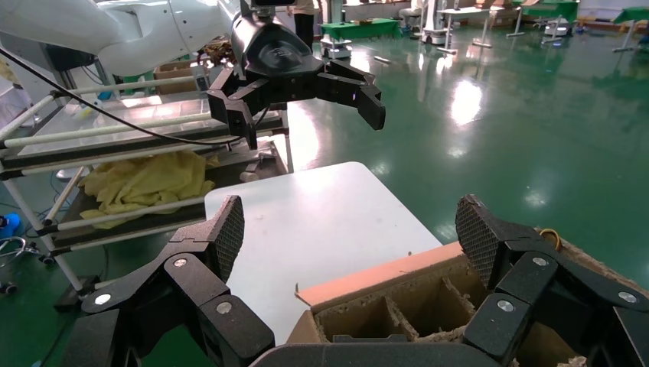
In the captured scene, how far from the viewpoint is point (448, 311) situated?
0.537 metres

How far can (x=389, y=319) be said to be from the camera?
1.647 feet

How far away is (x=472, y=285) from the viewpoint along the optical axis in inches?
21.84
